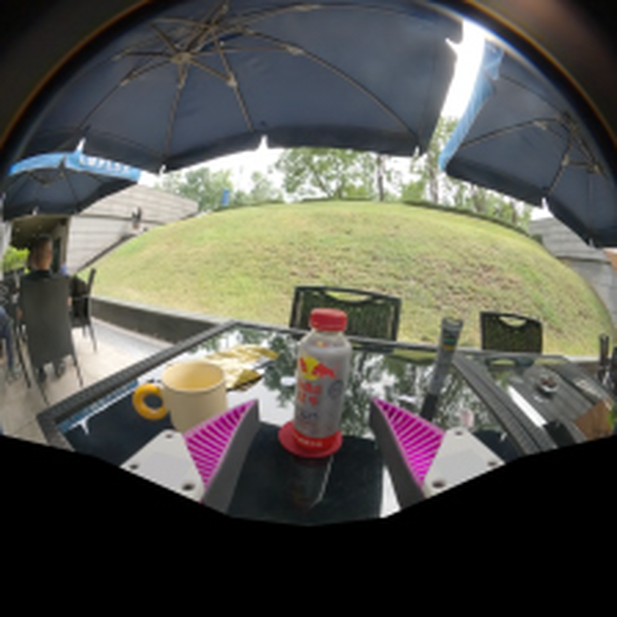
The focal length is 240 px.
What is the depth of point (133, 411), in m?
0.271
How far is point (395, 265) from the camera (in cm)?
340.8
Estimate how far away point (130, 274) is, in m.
3.754
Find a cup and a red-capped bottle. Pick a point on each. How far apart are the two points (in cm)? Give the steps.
Cup: pixel (191, 392), depth: about 24.3 cm
Red-capped bottle: pixel (323, 356), depth: about 23.8 cm
Gap in the image plane: about 15.9 cm
Depth gap = 24.3 - 23.8 = 0.5 cm
Straight-line distance = sqrt(gap in the image plane^2 + depth gap^2) = sqrt(15.9^2 + 0.5^2) = 15.9 cm
